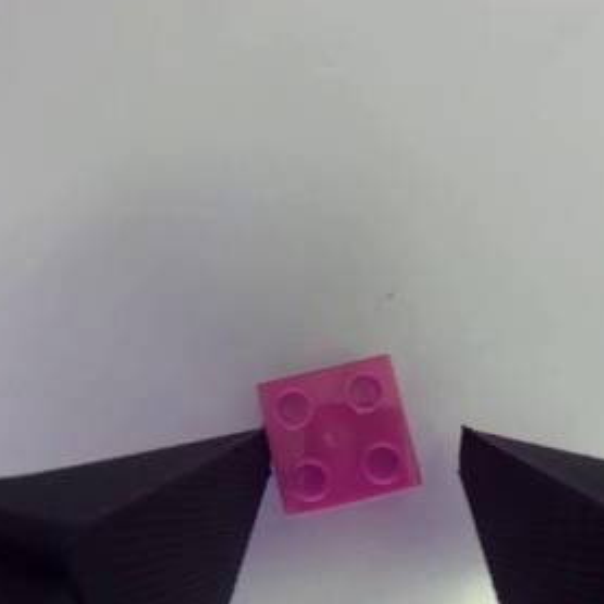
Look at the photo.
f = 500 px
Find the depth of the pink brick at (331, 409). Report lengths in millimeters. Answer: approximately 112 millimeters
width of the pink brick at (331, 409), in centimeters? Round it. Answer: approximately 3 centimeters
